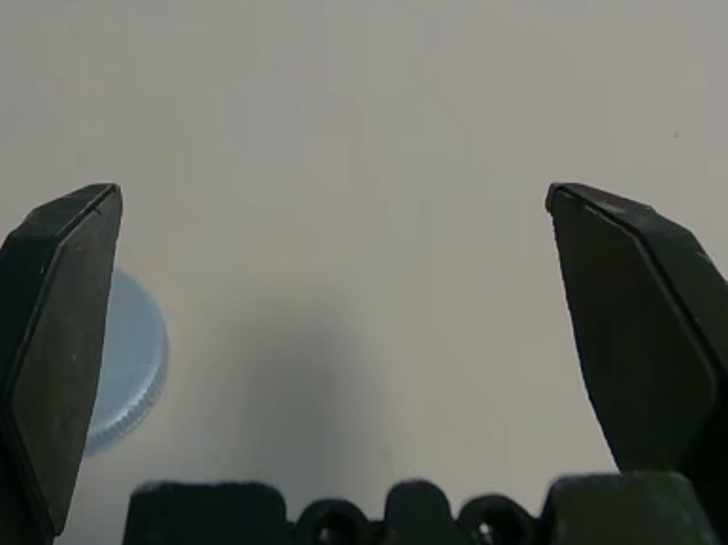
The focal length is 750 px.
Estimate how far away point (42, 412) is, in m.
0.086
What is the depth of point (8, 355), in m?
0.081
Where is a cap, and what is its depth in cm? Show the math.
Location: (127, 359)
Opposite edges: (121, 438), (145, 289)
Span in the image = sqrt((145 - 121)^2 + (438 - 289)^2) = 151 px
True span: about 3.7 cm
Depth = focal length * true span / span in the image = 750 * 3.7 / 151 = 18.4 cm
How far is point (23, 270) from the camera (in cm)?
9.3
